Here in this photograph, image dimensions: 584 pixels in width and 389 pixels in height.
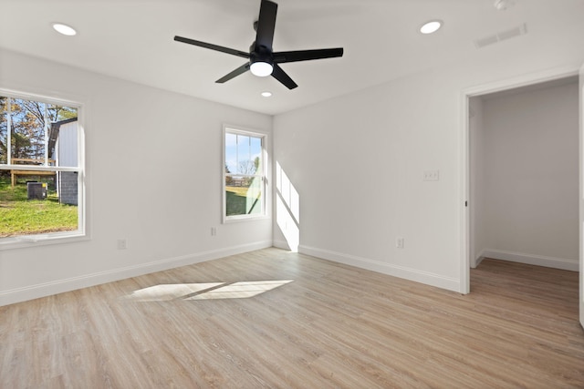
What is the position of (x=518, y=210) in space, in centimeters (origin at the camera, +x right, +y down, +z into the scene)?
(353, 26, 434)

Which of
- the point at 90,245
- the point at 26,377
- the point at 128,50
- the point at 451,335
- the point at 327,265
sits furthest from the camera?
the point at 327,265

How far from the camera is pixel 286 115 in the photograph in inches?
198

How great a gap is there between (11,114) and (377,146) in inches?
166

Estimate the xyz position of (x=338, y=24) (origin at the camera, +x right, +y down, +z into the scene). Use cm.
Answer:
(39, -144, 235)

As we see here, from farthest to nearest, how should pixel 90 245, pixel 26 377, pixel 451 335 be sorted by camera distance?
pixel 90 245
pixel 451 335
pixel 26 377

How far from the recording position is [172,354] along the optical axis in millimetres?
1976

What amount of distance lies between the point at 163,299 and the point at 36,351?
102 centimetres

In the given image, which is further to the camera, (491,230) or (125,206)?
(491,230)

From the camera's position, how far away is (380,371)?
1.80m

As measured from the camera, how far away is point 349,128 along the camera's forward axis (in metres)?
4.11

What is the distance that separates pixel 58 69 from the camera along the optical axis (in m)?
3.06

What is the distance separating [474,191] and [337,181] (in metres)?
2.10

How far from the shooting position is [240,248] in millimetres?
4793

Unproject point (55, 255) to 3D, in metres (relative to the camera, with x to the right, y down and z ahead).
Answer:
(-2.60, 0.67, 3.06)

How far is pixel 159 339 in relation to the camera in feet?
7.11

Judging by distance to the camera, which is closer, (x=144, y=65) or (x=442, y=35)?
(x=442, y=35)

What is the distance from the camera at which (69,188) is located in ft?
10.6

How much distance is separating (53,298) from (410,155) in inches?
171

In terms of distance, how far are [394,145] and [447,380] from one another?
2660 millimetres

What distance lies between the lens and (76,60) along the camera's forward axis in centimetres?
299

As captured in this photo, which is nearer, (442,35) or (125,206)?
(442,35)

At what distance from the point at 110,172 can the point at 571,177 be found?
6.15 metres
